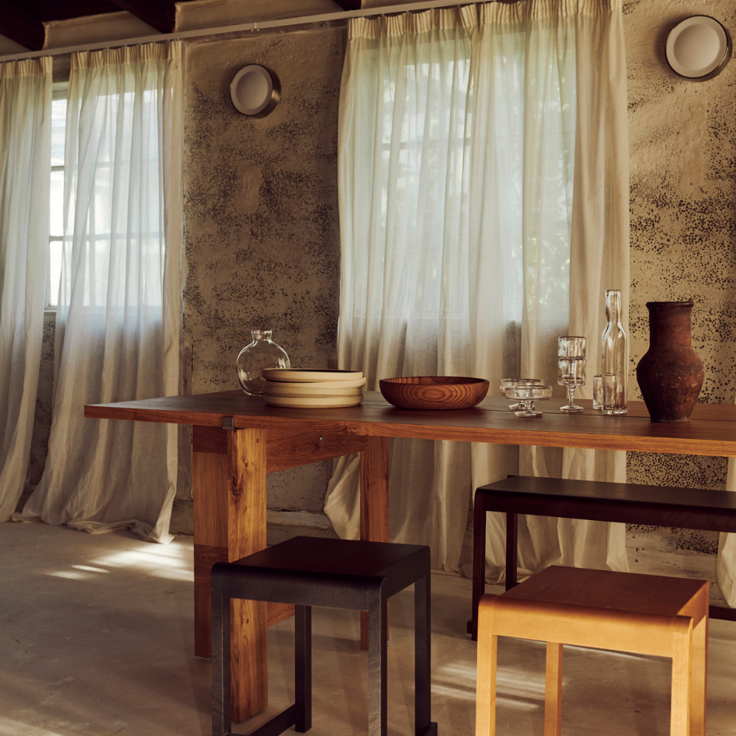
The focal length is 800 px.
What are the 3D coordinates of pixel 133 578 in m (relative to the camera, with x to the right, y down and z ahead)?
(-0.98, 0.89, 3.39)

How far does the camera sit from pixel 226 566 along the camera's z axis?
1707 millimetres

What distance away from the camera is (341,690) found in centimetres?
228

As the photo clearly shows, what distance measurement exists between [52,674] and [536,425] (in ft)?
5.48

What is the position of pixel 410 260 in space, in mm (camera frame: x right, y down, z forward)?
(194, -490, 3655)

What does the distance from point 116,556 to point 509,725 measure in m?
2.24

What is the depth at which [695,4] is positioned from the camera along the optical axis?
3.25m

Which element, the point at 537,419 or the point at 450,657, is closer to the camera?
the point at 537,419

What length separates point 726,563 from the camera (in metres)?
3.13

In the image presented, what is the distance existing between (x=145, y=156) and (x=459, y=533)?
2.50 m

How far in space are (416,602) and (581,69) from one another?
7.93ft

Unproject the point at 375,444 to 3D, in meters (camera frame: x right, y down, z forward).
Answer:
(0.02, 0.24, 2.56)

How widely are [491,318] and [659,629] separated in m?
2.31

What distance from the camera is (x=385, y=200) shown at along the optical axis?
3.69 meters

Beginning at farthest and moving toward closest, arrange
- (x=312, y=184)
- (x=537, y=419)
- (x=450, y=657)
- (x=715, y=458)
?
(x=312, y=184)
(x=715, y=458)
(x=450, y=657)
(x=537, y=419)

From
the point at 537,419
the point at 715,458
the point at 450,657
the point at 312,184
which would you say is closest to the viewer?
the point at 537,419

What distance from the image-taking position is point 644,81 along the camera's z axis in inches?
131

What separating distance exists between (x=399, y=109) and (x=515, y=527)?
1.96 meters

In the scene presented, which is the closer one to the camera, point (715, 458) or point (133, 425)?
point (715, 458)

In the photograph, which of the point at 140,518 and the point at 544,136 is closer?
the point at 544,136

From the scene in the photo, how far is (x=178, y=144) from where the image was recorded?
414 centimetres

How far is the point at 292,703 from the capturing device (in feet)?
7.26

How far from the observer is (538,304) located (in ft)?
11.2
